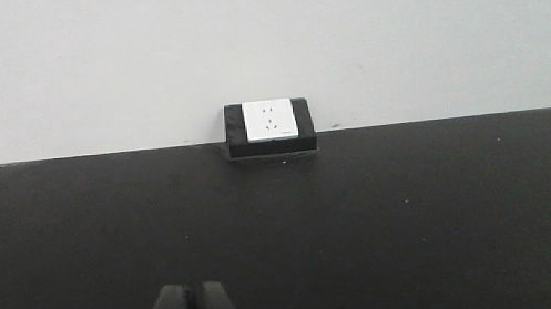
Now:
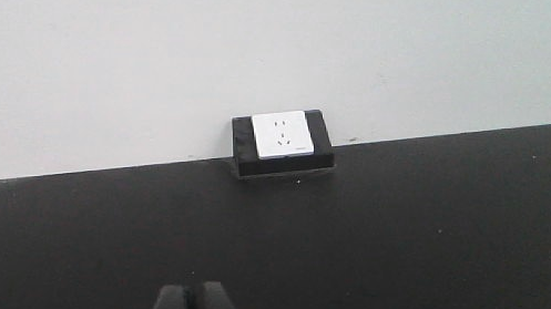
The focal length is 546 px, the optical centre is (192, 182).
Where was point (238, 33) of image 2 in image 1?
[229, 28]
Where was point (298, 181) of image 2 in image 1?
[284, 161]
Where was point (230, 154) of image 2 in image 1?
[222, 139]
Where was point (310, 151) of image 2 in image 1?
[295, 134]
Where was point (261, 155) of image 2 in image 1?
[250, 139]
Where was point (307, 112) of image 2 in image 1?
[293, 100]
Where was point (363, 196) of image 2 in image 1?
[341, 174]
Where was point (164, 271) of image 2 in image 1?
[163, 237]
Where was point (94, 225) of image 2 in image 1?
[99, 200]
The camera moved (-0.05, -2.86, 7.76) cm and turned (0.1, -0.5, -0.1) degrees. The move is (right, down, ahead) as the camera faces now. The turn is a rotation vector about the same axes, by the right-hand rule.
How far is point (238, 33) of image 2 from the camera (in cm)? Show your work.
Same point in image 1: (229, 28)
Lens distortion: small
Corrected for the turn = (229, 28) rotated by (-0.1, 0.5, 0.1) degrees = (234, 29)
Parallax in x = 234 - 238 = -4 px, too small to triangulate
Depth by eye ≈ 84.2 cm
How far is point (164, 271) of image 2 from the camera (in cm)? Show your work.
Same point in image 1: (163, 237)
Lens distortion: small
Corrected for the turn = (163, 237) rotated by (-0.1, 0.5, 0.1) degrees = (168, 238)
Parallax in y = 238 - 271 = -33 px
Pixels from centre = 238 - 182 = 56 px
Depth = (focal length × move down - pixels from centre × move ahead) / parallax = (546 × (-2.86) - 56 × 7.76) / (-33) = (-1561.56 - 434.56) / (-33) = -1996.12 / (-33) = 60.5 cm
